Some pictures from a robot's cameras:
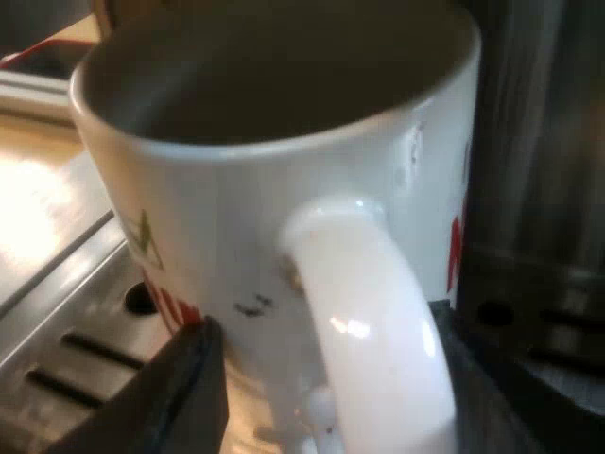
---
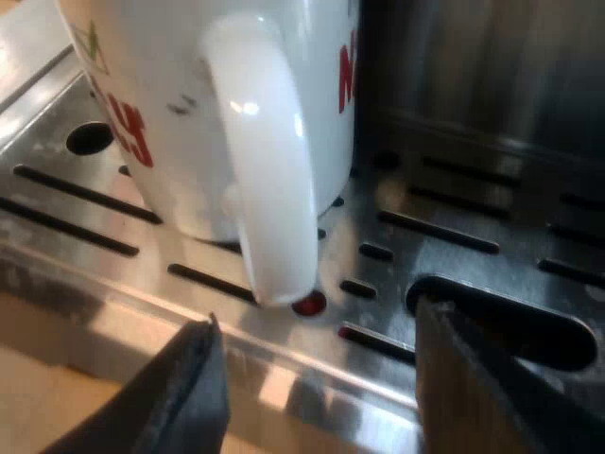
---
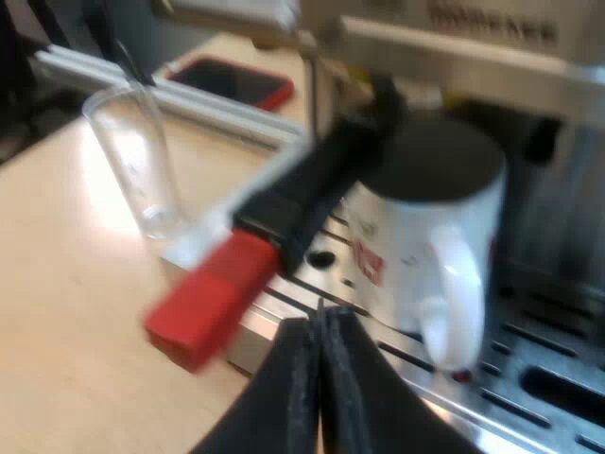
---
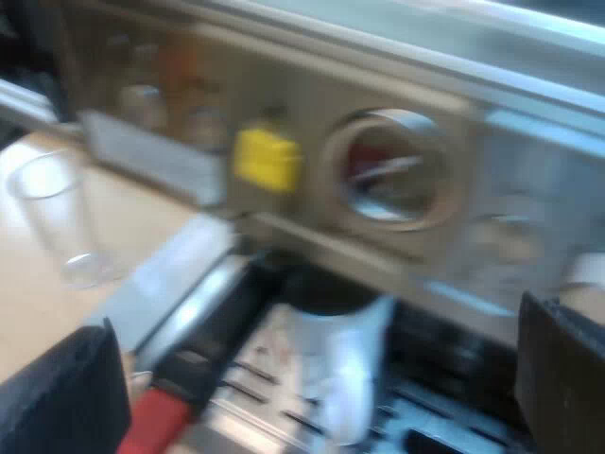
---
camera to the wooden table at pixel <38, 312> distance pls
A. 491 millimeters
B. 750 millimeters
A
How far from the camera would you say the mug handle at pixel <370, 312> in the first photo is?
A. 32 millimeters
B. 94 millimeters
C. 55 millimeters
B
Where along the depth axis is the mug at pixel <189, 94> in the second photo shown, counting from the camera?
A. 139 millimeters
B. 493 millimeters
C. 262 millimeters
A
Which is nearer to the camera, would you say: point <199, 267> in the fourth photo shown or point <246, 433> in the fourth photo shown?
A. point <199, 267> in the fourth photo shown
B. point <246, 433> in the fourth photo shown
B
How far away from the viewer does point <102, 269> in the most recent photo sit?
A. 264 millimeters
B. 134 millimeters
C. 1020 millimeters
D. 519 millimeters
D
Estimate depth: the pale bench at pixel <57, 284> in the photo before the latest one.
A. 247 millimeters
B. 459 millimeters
B
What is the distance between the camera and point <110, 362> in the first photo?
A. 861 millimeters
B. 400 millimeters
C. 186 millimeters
C
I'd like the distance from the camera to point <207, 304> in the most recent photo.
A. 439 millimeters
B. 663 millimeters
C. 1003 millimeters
A
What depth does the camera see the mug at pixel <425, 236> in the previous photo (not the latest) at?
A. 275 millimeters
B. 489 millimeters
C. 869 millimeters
A
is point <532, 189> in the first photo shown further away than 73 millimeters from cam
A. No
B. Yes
B
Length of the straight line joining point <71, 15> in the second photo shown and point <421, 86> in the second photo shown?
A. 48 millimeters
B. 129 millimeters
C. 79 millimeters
B
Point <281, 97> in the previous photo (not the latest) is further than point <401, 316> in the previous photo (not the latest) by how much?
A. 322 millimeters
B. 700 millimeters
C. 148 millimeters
A
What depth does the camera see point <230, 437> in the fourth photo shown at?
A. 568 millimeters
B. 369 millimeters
B
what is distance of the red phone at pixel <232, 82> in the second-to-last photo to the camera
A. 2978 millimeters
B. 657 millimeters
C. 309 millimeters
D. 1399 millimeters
B
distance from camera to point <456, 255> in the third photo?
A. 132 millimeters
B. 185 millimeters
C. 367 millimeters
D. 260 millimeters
D
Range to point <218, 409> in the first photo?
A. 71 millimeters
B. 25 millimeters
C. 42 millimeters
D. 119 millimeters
D
